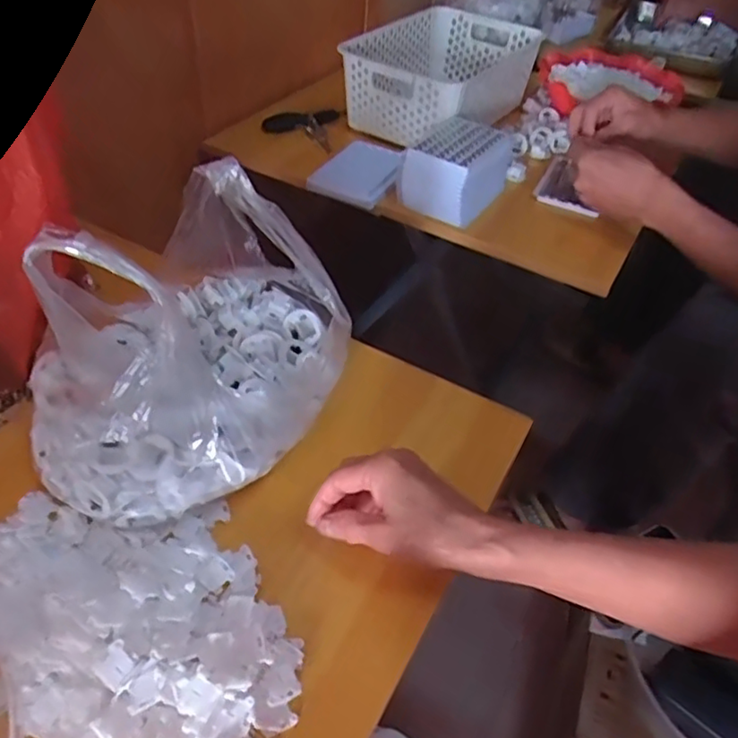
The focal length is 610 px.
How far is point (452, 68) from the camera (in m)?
0.884
